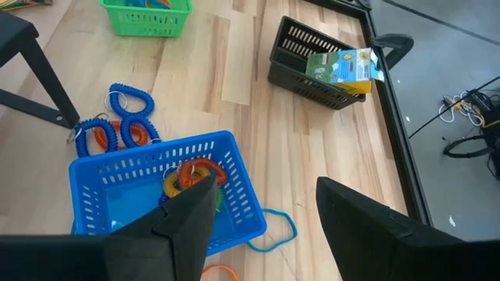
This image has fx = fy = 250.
> What lateral direction should the gripper take to approach the yellow-green crayon box at <344, 69>?
right
> From the camera's view, does the gripper sit left or right of the green box at <136, 22>?
right
> From the green box at <136, 22>, which vertical direction in the image leads to the yellow-green crayon box at <344, 69>? Say up or down.
down
